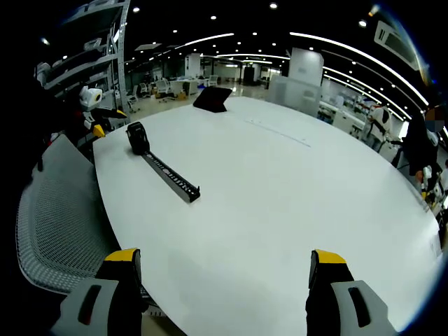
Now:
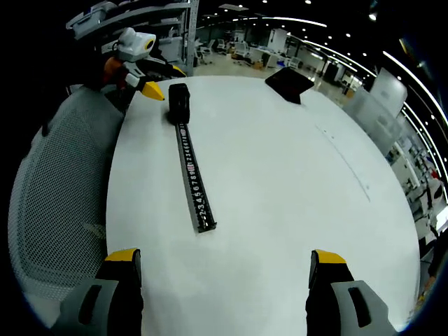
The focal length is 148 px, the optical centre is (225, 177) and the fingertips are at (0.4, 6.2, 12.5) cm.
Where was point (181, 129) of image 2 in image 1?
[147, 154]
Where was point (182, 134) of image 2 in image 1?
[149, 157]
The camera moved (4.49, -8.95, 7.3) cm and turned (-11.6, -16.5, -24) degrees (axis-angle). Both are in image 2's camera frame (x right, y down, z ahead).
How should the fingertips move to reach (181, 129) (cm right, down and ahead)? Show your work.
Same point in image 1: (147, 154)
Lens distortion: too large to triangulate
Depth by eye ≈ 28.4 cm
Right of the camera ≈ -9.1 cm
Down from the camera ≈ -10.0 cm
From the fingertips = (right, down, depth) − fingertips = (-9.1, -10.0, 28.4) − (0.4, 6.2, 12.5) = (-9.5, -16.2, 15.9) cm
Would closing now pinch that exact spot? no
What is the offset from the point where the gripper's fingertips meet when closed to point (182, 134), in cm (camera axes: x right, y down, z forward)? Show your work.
Same point in image 1: (149, 157)
Lens distortion: too large to triangulate
Depth by eye ≈ 27.5 cm
Right of the camera ≈ -8.6 cm
Down from the camera ≈ -8.7 cm
From the fingertips = (right, down, depth) − fingertips = (-8.6, -8.7, 27.5) − (0.4, 6.2, 12.5) = (-9.0, -14.9, 15.0) cm
Would closing now pinch that exact spot? no
